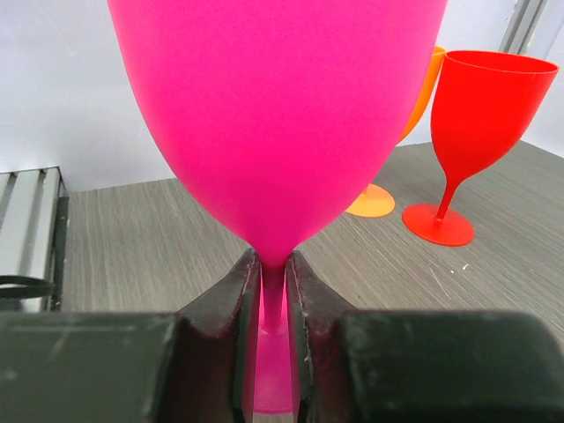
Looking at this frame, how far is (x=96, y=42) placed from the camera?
36.8 centimetres

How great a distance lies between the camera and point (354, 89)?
0.065 m

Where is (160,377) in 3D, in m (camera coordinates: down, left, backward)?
(0.016, 0.012, -0.035)

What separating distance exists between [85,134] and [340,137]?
426 millimetres

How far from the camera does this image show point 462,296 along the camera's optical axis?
0.288m

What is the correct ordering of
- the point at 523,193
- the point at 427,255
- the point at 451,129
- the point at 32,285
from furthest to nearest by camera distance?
the point at 523,193
the point at 427,255
the point at 451,129
the point at 32,285

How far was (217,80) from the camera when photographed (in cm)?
6.3

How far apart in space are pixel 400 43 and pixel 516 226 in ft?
1.308

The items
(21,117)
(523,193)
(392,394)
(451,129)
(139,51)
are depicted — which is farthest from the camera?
(523,193)

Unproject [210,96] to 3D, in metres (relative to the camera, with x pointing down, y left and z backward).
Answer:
(-0.023, 0.013, -0.066)

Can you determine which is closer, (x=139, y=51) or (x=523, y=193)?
(x=139, y=51)

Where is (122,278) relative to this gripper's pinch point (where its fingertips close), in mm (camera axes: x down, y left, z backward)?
(34, 124, -131)

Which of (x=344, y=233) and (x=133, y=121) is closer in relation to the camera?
(x=344, y=233)

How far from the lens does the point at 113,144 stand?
432 mm

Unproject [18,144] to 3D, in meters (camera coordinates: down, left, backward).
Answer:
(-0.081, 0.296, -0.391)

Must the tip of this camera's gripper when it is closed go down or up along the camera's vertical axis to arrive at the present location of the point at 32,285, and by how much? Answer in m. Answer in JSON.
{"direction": "down", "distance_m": 0.033}

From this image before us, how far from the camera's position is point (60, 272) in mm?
283

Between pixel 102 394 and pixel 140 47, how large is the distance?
59 mm

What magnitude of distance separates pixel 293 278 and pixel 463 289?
246mm

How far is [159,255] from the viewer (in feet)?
1.004

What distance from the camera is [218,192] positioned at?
8.4 centimetres

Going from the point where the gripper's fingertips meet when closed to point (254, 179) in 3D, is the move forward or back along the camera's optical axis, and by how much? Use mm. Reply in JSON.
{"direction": "back", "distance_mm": 71}

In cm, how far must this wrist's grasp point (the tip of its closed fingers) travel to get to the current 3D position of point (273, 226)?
6.0

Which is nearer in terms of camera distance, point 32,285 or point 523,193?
point 32,285

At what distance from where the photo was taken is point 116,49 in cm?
37.8

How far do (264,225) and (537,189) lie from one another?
503 mm

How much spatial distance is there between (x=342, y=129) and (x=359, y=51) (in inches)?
0.61
